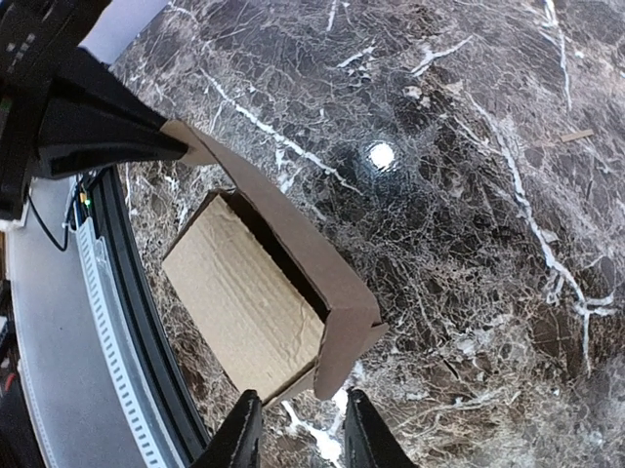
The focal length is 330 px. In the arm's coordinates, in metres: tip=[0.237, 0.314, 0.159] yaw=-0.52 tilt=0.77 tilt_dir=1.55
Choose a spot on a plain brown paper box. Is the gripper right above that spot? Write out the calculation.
Plain brown paper box: pixel (344, 302)
Going straight down, the gripper lands at: (391, 346)
Gap right in the image ≈ -0.004 m
Gap up in the image ≈ 0.032 m
Image right, in the arm's axes = (cos(yaw), sin(yaw)) = (cos(-0.52), sin(-0.52)) = (0.868, -0.497)
Image up, in the arm's axes = (-sin(yaw), cos(yaw)) = (0.497, 0.868)
Move = gap right × image right + gap up × image up = -0.004 × (0.868, -0.497) + 0.032 × (0.497, 0.868) = (0.012, 0.030) m
Target = tip + move = (0.237, 0.314) + (0.012, 0.030) = (0.249, 0.344) m
Length of the move = √(0.012² + 0.030²) = 0.032 m
Lined up (within 0.02 m)? 0.032 ≥ 0.02, so no
